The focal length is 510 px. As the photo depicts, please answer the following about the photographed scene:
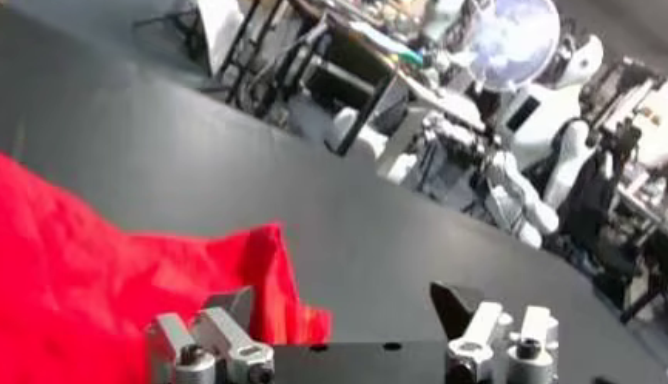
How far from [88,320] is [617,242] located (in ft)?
11.417

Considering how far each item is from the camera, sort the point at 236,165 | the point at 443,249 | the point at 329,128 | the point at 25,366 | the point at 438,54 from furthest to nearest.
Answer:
the point at 329,128 > the point at 438,54 > the point at 443,249 > the point at 236,165 > the point at 25,366

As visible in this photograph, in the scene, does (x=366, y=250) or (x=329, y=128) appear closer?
(x=366, y=250)

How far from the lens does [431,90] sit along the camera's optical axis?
5.824 feet

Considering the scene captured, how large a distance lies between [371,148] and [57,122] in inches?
99.41

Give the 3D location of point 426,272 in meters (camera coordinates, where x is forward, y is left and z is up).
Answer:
(0.558, -0.101, -0.087)

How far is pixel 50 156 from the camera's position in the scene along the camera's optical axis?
362 millimetres

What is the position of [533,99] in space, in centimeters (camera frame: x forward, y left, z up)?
(200.4, -78.7, 36.6)

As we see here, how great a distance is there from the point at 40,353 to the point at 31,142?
0.207 meters

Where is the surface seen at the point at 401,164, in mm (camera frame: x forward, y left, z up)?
(3056, -406, 168)

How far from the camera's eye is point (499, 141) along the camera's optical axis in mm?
1757

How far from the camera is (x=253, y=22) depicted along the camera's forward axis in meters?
3.468

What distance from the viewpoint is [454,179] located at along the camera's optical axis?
3925 mm

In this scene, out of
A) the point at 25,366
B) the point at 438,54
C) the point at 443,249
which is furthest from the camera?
the point at 438,54

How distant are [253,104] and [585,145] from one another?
1.460m

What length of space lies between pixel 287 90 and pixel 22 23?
3.025 m

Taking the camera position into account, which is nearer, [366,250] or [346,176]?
[366,250]

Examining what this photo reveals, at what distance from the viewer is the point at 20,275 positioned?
0.229 meters

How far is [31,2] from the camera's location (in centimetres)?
256.3

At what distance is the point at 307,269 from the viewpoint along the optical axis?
43.2 cm

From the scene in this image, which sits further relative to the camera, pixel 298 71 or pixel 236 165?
pixel 298 71

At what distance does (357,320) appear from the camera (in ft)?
1.358

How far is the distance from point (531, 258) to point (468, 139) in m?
1.168
